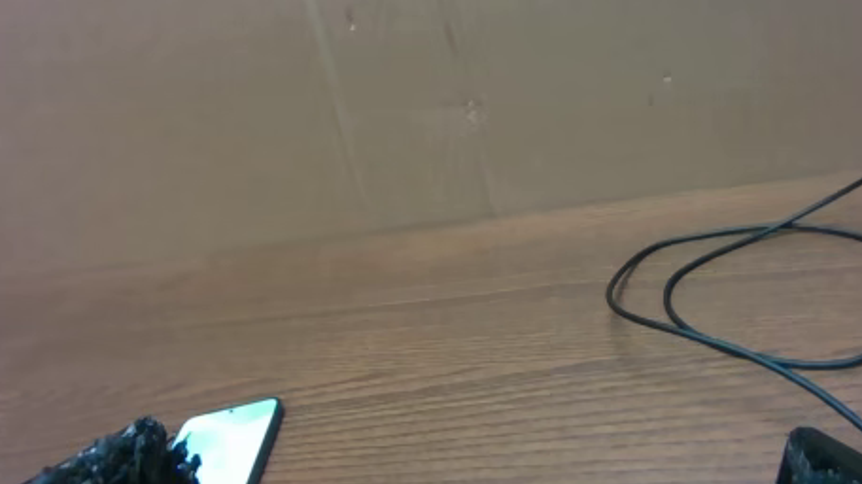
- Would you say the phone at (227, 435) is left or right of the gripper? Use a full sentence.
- The side of the gripper that the phone at (227, 435) is on is the left.
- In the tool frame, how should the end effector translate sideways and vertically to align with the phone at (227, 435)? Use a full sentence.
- To center the phone at (227, 435) on the tool axis, the gripper moves 17.4 cm left and 22.4 cm down.
